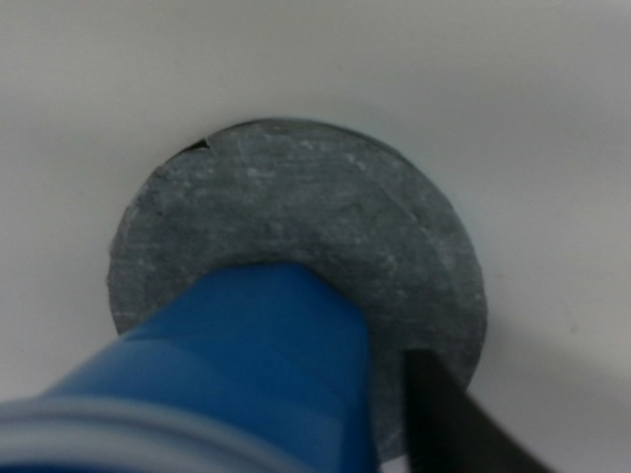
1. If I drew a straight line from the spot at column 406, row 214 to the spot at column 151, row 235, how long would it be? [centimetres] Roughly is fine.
6
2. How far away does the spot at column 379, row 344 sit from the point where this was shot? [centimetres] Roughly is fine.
14
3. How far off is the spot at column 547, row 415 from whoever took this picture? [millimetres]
141
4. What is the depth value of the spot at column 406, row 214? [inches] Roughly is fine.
5
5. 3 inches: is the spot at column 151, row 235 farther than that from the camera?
yes
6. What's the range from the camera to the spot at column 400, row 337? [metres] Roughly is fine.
0.14
